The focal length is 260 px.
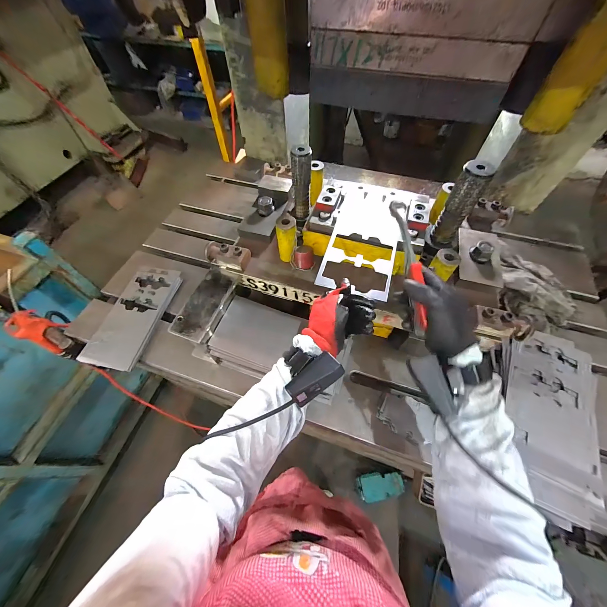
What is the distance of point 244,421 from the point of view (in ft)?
1.02

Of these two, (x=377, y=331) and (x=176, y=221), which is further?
(x=176, y=221)

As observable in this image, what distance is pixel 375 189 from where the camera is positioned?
0.56m

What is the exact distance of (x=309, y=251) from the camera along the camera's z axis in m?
0.53

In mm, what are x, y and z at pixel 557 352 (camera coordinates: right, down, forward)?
(515, 100, 521)

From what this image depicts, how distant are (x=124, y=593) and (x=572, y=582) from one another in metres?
1.80

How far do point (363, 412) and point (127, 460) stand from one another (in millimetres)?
1512

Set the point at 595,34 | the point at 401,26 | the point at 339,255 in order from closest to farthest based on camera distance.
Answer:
the point at 595,34 < the point at 401,26 < the point at 339,255

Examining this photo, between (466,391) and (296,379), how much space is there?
7.67 inches

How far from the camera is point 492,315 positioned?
1.451ft

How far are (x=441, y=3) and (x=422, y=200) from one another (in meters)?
0.32

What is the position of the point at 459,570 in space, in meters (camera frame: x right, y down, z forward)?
(0.158, 0.270, 0.259)

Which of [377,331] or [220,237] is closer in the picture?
[377,331]

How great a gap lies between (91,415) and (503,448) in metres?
1.42

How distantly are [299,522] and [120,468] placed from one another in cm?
145.1

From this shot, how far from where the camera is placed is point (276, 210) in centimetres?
62.9

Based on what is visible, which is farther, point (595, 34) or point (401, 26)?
point (401, 26)

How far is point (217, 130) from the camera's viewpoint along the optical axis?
3.493ft

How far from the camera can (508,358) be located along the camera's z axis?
1.712ft

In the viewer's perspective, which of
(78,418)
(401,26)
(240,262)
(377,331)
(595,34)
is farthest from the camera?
(78,418)

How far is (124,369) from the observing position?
56.5 centimetres

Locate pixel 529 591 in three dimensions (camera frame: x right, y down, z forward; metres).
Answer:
(0.196, 0.249, 0.222)

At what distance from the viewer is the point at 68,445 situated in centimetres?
101.5
